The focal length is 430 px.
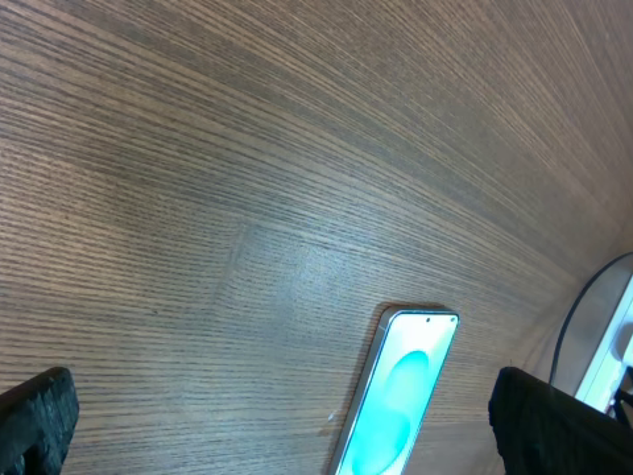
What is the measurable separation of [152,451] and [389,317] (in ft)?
0.45

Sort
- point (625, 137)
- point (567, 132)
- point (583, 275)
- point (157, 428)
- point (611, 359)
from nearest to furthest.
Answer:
1. point (157, 428)
2. point (567, 132)
3. point (625, 137)
4. point (583, 275)
5. point (611, 359)

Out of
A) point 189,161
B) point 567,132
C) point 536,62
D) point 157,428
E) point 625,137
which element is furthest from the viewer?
point 625,137

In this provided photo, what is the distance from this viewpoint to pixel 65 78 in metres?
0.12

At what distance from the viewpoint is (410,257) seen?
9.72 inches

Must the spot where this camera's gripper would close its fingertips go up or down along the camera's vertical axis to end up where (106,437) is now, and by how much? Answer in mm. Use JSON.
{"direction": "down", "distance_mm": 45}

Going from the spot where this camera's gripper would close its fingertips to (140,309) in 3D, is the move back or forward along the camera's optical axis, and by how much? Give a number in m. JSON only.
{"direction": "forward", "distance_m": 0.061}

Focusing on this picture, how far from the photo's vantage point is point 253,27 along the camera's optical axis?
0.15m

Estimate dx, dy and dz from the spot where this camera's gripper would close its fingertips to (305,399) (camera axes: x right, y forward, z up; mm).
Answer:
(1, 133, -52)

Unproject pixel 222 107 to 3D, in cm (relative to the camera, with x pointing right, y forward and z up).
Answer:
(-3.4, 15.3, 4.7)

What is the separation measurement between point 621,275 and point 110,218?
0.53 m

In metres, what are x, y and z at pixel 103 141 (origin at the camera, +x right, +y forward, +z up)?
(-0.068, 0.132, 0.031)

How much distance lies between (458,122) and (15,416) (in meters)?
0.23

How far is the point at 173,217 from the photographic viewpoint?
15.3 centimetres

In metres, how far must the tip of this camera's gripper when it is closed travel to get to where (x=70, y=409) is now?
0.05

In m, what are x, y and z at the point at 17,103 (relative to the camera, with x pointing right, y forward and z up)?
(-0.085, 0.115, 0.038)

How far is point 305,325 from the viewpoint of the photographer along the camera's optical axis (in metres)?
0.21

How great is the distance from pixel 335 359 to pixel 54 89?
0.18 m

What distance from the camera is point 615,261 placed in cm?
46.2

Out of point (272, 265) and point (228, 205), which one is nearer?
point (228, 205)

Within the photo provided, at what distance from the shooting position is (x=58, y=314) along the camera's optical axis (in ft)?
0.45

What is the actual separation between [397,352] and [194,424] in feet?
0.40

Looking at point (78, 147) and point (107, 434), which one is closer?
point (78, 147)

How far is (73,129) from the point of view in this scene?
4.94 inches

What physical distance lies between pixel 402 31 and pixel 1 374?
20.7 centimetres

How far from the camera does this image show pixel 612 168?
0.38 m

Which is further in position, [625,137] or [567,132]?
[625,137]
